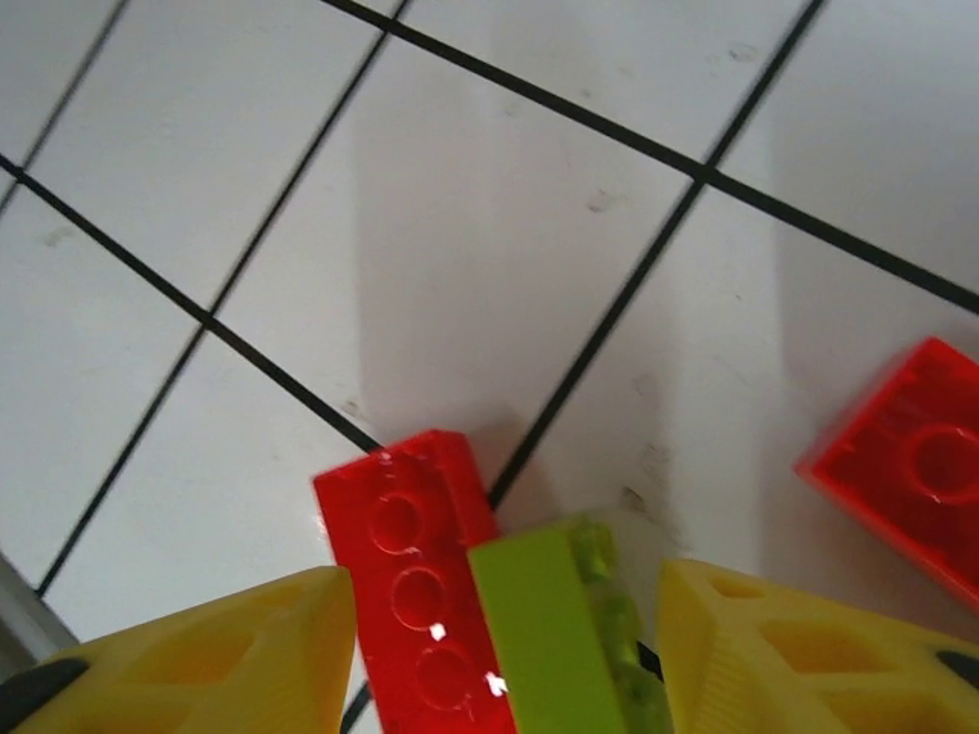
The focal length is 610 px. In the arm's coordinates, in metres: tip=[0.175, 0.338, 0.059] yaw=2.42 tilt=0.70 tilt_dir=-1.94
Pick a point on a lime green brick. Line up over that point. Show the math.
Lime green brick: pixel (562, 623)
Where the gripper would land: (535, 576)
Offset right in the picture ≈ 0.004 m
Offset up in the picture ≈ -0.008 m
Picture right, in the arm's axes = (cos(yaw), sin(yaw)) = (cos(2.42), sin(2.42)) = (-0.751, 0.661)
Picture up, in the arm's axes = (-sin(yaw), cos(yaw)) = (-0.661, -0.751)
Move = offset right × picture right + offset up × picture up = 0.004 × (-0.751, 0.661) + (-0.008) × (-0.661, -0.751) = (0.002, 0.009) m
New position = tip + move = (0.175, 0.338) + (0.002, 0.009) = (0.177, 0.347) m
Distance to move = √(0.002² + 0.009²) = 0.009 m
Lined up before the move (within 0.02 m)? 0.009 < 0.02, so yes
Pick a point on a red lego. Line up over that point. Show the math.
Red lego: pixel (903, 459)
Where the gripper would land: (535, 576)
Offset right in the picture ≈ 0.065 m
Offset up in the picture ≈ 0.020 m
Picture right, in the arm's axes = (cos(yaw), sin(yaw)) = (cos(2.42), sin(2.42)) = (-0.751, 0.661)
Picture up, in the arm's axes = (-sin(yaw), cos(yaw)) = (-0.661, -0.751)
Move = offset right × picture right + offset up × picture up = 0.065 × (-0.751, 0.661) + 0.020 × (-0.661, -0.751) = (-0.062, 0.028) m
New position = tip + move = (0.175, 0.338) + (-0.062, 0.028) = (0.113, 0.366) m
Distance to move = √((-0.062)² + 0.028²) = 0.068 m
Lined up before the move (within 0.02 m)? 0.068 ≥ 0.02, so no
